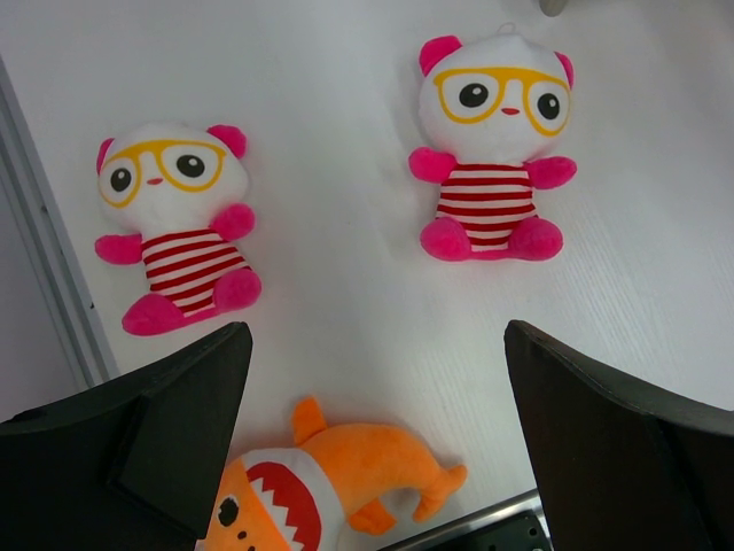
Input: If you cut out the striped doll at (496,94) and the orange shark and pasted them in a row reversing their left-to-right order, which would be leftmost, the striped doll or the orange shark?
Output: the striped doll
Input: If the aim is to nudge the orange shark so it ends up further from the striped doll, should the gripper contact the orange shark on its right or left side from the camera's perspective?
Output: right
